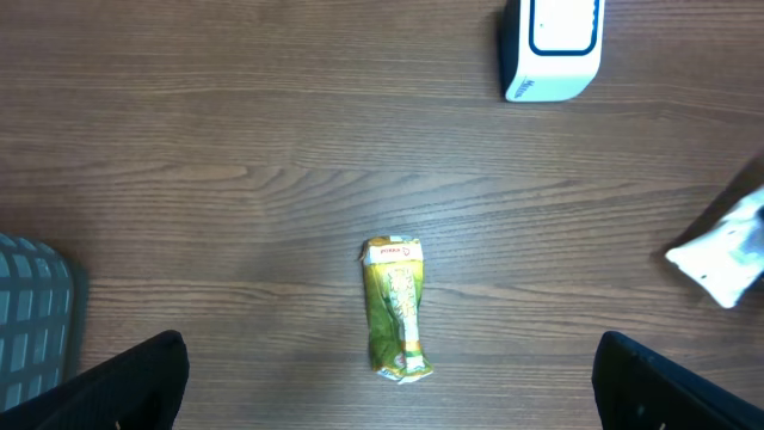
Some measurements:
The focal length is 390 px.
forward gripper travel left to the green packet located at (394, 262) (millimetres) ... 243
hand lateral shift for the green packet (millimetres; use signs: + is right) ... 10
